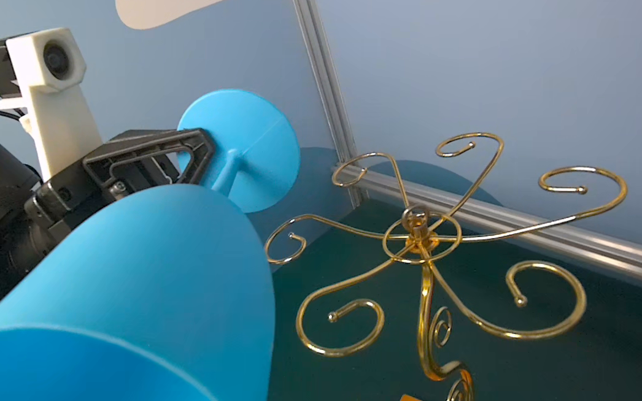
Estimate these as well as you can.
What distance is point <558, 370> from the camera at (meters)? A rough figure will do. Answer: 0.55m
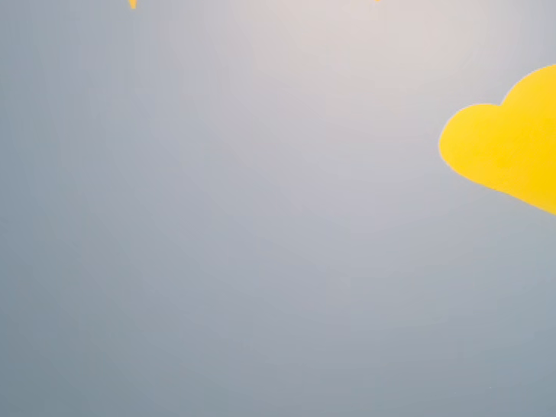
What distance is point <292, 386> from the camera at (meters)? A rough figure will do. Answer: 0.51m
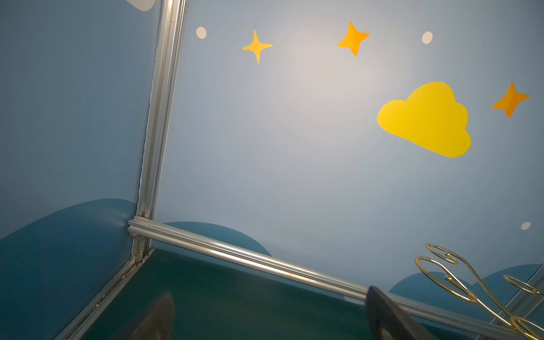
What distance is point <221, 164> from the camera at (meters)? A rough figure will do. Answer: 0.47m
